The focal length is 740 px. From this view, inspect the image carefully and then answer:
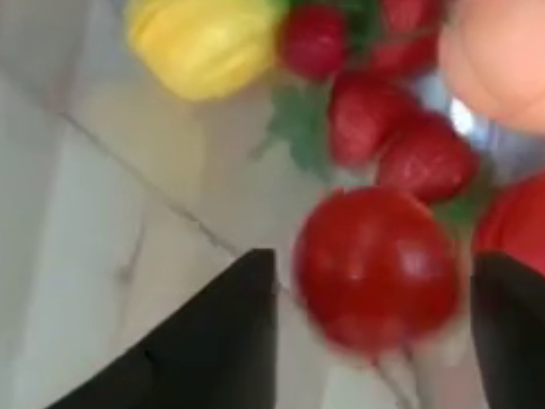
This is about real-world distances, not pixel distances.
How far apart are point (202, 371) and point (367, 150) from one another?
0.559 feet

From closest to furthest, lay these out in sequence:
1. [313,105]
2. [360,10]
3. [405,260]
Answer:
[405,260]
[360,10]
[313,105]

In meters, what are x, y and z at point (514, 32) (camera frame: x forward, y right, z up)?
(0.190, 0.065, 0.046)

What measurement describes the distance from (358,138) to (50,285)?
160 mm

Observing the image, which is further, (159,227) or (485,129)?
(159,227)

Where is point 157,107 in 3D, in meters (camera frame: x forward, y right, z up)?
(0.294, -0.045, 0.039)

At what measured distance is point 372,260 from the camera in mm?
96

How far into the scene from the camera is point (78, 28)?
1.005ft

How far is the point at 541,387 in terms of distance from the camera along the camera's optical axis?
0.270ft

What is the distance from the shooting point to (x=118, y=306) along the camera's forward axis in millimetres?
308

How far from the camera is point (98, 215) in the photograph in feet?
1.013

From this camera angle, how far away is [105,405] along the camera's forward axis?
0.212 feet

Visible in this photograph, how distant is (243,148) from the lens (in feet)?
0.918

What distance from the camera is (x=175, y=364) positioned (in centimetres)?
7.2

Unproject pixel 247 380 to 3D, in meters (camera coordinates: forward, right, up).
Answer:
(0.080, -0.002, -0.019)

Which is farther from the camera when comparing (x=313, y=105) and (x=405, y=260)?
(x=313, y=105)

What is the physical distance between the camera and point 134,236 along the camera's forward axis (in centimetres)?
30.2

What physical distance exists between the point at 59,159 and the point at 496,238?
0.622 ft

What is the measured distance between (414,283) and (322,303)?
0.041ft

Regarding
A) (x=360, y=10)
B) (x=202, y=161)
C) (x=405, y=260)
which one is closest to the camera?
(x=405, y=260)

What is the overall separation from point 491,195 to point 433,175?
2.4 cm

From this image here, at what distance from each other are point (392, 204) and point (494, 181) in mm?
142

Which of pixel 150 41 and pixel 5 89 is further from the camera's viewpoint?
pixel 5 89
